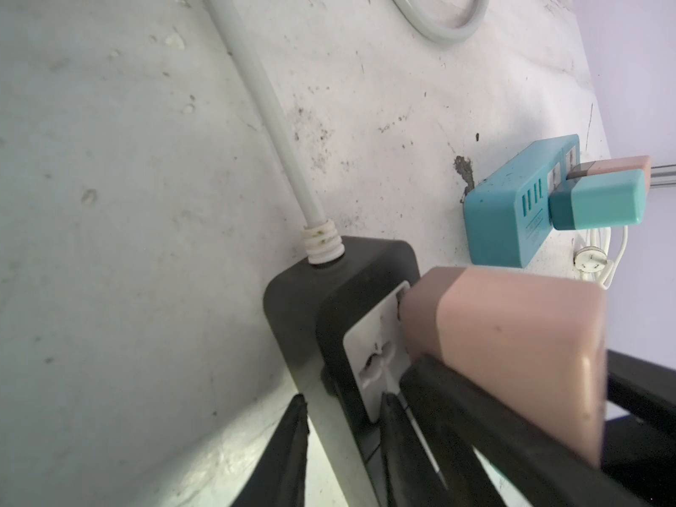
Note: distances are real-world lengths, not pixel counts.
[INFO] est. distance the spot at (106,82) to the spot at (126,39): 0.5 inches.
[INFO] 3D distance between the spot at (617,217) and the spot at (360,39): 7.3 inches.
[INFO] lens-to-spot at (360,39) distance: 4.8 inches.
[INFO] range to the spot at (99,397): 2.9 inches.
